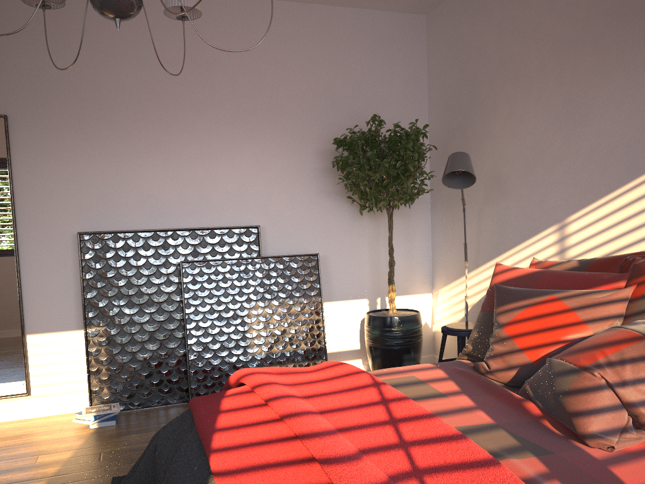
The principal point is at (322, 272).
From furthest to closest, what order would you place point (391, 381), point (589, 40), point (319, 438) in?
point (589, 40)
point (391, 381)
point (319, 438)

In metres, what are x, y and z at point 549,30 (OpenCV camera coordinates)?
(1.34, -1.43, 3.29)

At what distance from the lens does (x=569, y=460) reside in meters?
1.55

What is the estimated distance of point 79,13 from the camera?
3.74 meters

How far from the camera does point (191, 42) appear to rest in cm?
398

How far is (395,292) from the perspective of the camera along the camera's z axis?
4.23m

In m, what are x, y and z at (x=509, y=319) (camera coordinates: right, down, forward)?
(0.85, 0.21, 2.52)

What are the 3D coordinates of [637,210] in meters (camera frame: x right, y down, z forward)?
(1.58, -0.31, 2.80)

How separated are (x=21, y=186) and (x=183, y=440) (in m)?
2.48

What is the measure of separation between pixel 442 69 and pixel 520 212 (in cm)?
147

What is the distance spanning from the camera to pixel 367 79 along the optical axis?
4445 mm

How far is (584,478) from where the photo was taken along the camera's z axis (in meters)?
1.46

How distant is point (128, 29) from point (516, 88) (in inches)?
104

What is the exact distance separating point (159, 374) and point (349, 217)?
1.87 metres

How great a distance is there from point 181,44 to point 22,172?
140cm

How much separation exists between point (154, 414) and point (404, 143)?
2.52m

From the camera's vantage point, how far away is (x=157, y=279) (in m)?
3.91

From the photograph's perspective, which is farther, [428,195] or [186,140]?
[428,195]

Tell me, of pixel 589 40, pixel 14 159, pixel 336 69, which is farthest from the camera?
pixel 336 69

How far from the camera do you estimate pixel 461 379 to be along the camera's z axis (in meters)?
2.36

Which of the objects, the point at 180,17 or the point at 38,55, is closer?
the point at 180,17

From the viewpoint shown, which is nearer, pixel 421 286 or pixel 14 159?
pixel 14 159

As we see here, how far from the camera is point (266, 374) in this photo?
225 cm
